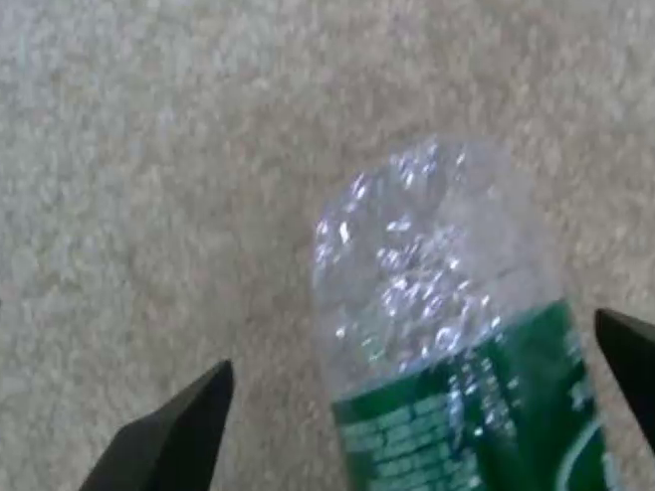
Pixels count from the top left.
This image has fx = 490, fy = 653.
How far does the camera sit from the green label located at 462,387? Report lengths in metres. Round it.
0.08
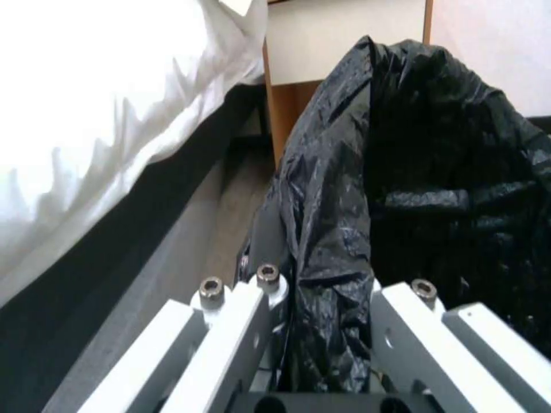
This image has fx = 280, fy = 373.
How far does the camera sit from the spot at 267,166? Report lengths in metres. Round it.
1.02
